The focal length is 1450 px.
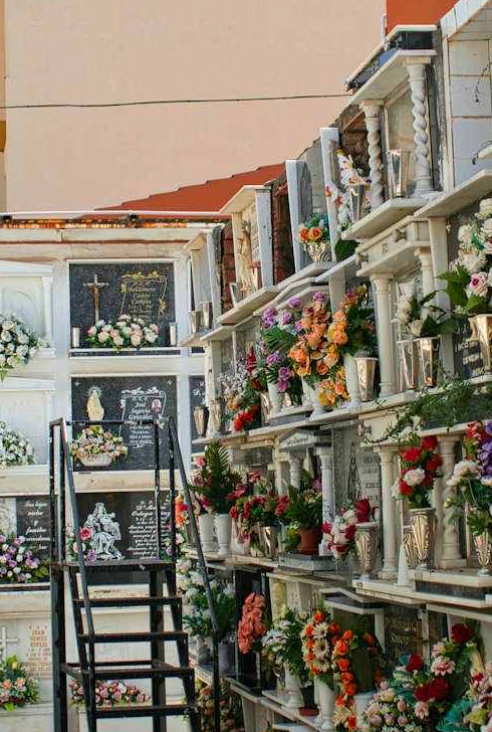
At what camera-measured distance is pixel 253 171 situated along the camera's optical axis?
21.0 meters

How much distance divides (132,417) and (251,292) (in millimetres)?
6045

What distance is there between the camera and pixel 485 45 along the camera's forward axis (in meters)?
7.52

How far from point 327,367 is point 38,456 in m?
9.40

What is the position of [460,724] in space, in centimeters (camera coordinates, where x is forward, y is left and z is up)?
(685, -101, -169)

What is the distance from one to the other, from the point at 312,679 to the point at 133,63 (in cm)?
1334

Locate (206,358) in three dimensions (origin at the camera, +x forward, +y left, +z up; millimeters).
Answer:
(16208, 442, 83)

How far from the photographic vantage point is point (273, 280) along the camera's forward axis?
465 inches

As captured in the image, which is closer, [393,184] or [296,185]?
[393,184]

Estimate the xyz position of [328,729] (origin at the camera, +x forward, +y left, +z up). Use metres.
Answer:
(9.45, -0.54, -2.37)

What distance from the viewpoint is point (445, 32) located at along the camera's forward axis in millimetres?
7569

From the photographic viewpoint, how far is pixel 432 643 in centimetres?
793

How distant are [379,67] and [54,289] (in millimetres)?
10548

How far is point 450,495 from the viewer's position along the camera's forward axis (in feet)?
22.5

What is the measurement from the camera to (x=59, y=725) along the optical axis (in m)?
13.1

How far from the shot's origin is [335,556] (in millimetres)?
9375

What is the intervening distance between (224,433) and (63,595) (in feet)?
7.20

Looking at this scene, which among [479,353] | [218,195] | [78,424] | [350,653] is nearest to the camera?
[479,353]

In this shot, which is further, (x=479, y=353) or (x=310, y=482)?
(x=310, y=482)

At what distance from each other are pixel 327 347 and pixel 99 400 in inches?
368

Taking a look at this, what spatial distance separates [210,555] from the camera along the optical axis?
1359 cm

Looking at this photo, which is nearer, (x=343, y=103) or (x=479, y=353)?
(x=479, y=353)

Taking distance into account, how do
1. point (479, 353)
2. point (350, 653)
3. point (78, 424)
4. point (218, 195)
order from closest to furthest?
point (479, 353)
point (350, 653)
point (78, 424)
point (218, 195)
